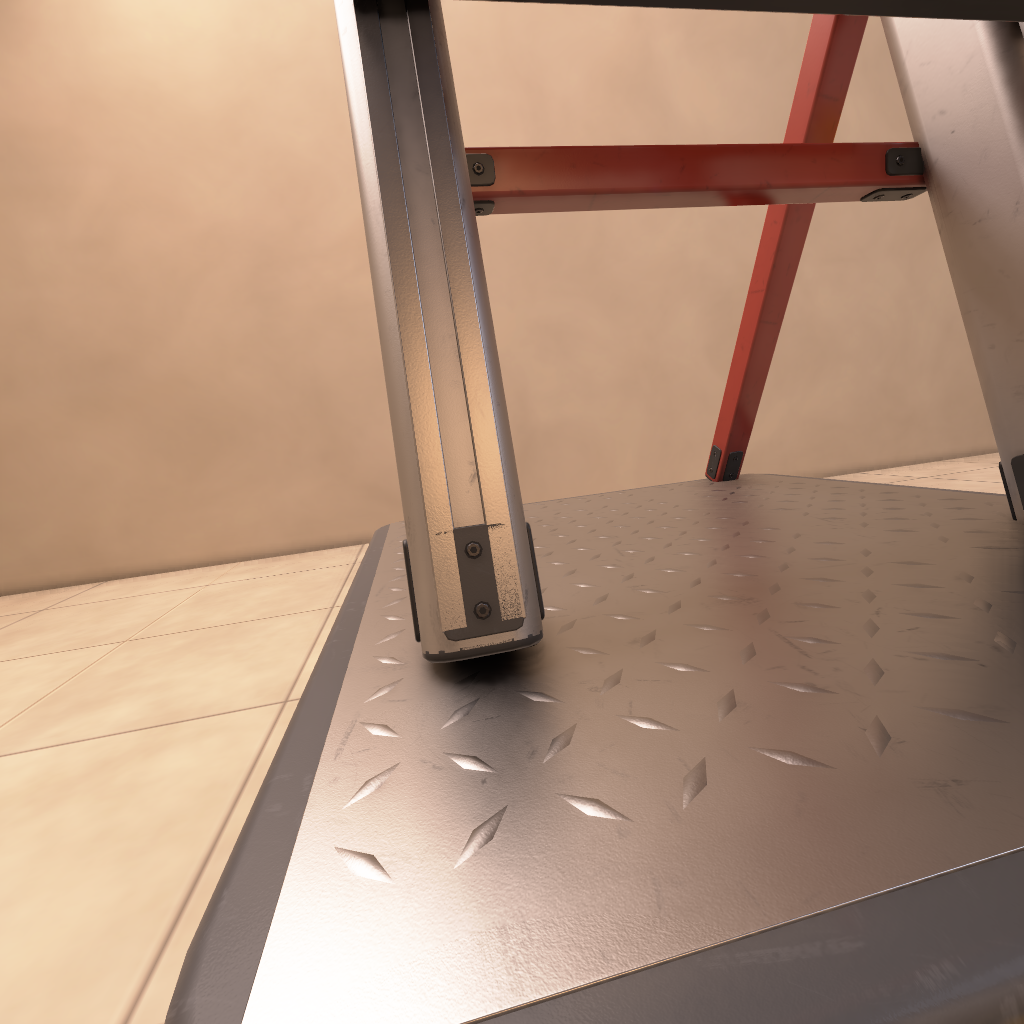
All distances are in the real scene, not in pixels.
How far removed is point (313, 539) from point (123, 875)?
1182 mm

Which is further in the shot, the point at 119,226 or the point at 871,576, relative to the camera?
the point at 119,226

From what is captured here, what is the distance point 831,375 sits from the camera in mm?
1745

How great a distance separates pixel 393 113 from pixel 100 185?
159.3 cm

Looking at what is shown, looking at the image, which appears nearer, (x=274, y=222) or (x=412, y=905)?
(x=412, y=905)

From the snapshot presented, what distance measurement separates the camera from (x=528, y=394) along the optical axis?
155.3 cm

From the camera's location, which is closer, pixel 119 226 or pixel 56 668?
pixel 56 668

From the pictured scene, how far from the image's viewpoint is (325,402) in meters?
1.445

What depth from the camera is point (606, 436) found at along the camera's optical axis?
162.0 cm

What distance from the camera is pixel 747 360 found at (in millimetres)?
567

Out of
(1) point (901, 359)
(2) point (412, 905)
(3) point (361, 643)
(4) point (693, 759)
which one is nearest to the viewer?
(2) point (412, 905)

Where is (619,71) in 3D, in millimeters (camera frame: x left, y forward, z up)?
(-317, 1476, 1301)

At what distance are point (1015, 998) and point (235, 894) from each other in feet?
0.482

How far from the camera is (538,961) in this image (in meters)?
0.090

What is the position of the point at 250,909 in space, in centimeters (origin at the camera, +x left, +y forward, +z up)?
(5.7, 10.8, -8.6)

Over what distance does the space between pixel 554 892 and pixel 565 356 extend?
1569 mm

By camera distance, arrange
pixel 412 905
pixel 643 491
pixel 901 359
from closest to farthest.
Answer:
pixel 412 905 < pixel 643 491 < pixel 901 359

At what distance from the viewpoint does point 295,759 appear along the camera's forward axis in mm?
160

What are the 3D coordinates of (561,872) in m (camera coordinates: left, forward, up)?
(-0.011, 0.108, -0.078)

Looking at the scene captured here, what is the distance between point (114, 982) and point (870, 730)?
416 mm

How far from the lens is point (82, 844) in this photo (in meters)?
0.399

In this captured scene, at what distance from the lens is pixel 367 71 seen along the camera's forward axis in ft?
0.722

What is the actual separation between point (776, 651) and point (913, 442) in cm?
217.8
